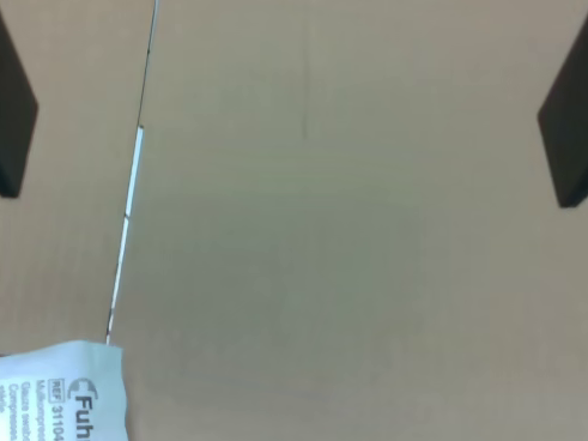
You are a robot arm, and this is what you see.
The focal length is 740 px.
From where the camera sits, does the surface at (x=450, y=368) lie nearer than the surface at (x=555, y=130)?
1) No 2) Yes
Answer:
1)
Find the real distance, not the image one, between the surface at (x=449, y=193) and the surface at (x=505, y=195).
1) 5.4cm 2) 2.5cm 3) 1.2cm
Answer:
2)
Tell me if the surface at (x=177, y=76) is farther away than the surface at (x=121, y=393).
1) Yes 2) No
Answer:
1)
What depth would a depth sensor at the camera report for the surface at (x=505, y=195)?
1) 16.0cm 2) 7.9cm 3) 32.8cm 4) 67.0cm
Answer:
3)
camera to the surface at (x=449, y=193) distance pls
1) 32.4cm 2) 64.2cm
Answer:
1)
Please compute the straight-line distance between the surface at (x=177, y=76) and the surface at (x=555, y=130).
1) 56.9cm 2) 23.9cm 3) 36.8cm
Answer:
2)
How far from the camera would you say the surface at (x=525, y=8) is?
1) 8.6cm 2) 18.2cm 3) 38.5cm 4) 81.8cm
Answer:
3)
